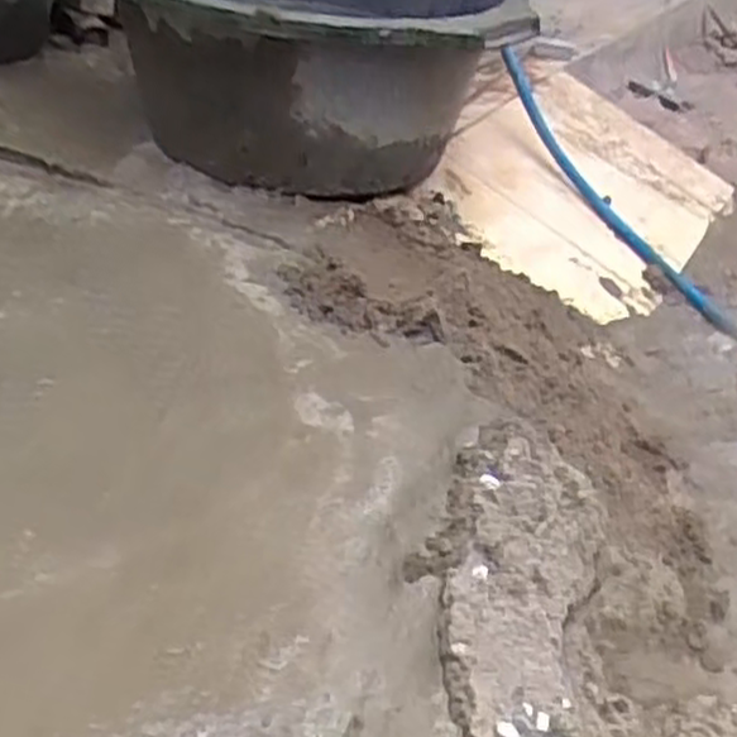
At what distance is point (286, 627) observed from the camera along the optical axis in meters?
0.660

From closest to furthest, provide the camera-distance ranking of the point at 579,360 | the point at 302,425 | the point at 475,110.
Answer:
the point at 302,425 → the point at 579,360 → the point at 475,110

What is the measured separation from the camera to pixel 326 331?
1003 millimetres

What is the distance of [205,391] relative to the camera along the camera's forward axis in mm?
907

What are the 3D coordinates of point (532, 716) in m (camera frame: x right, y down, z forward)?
(0.105, 0.223, 0.614)

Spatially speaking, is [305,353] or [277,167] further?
[277,167]

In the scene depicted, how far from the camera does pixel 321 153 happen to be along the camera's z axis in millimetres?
1202

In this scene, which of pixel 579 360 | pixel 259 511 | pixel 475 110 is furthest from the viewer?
pixel 475 110

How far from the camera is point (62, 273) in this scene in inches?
42.21

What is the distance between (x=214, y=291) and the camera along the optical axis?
1.057 m

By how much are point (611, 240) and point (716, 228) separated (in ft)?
0.982

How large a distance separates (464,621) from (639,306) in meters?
0.865

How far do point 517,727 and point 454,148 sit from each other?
108.8 centimetres

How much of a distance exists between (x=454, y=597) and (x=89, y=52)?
1.367 m

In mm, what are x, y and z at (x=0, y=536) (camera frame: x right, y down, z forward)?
(-271, 124, 719)

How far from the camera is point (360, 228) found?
1.199 m

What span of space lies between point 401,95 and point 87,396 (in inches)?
20.51

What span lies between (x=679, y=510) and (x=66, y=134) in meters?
0.953

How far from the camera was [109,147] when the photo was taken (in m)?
1.322

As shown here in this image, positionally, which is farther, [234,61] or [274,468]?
[234,61]

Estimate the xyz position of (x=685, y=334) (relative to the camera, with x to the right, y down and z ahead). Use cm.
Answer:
(44.9, -4.8, 136.3)

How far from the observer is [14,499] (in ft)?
2.494

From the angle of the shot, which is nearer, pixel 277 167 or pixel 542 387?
pixel 542 387
